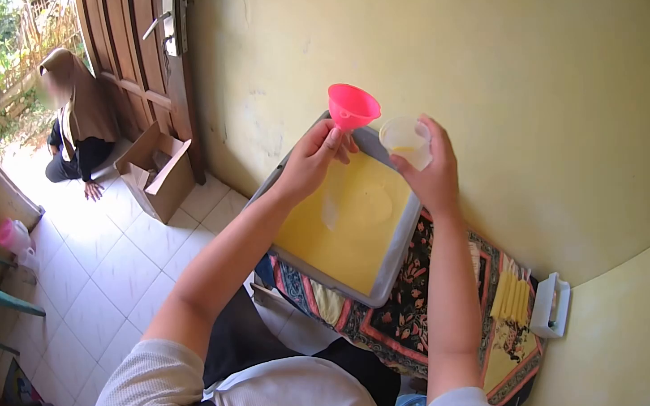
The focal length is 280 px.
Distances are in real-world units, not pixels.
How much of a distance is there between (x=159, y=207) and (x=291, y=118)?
71.1 cm

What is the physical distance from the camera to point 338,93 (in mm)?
387

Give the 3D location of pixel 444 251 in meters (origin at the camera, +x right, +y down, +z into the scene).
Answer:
(0.195, 0.079, 0.417)

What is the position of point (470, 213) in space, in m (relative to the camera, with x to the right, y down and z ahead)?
(0.445, 0.032, 0.758)

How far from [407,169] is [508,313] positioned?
23.80 inches

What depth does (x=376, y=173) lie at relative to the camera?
0.678 m

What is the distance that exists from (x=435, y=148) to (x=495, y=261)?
1.815 ft

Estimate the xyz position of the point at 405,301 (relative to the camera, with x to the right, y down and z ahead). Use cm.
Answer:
(19.0, 23.2, 60.3)

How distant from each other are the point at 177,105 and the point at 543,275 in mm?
1498

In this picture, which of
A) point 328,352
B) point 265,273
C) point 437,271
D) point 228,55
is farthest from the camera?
point 328,352

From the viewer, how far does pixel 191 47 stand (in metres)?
0.810

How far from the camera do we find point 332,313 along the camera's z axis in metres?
0.553

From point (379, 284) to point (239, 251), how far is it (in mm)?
273

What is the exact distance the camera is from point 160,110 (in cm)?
102.8

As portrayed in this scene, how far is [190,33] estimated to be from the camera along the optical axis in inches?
29.74

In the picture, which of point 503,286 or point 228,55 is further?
point 228,55

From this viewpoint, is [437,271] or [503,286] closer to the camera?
[437,271]

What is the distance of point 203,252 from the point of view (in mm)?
391

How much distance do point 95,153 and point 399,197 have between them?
1706 mm

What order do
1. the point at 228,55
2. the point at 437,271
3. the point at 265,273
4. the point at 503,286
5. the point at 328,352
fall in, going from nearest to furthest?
the point at 437,271, the point at 265,273, the point at 503,286, the point at 228,55, the point at 328,352

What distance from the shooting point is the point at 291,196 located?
1.362ft

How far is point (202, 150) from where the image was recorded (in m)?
1.226
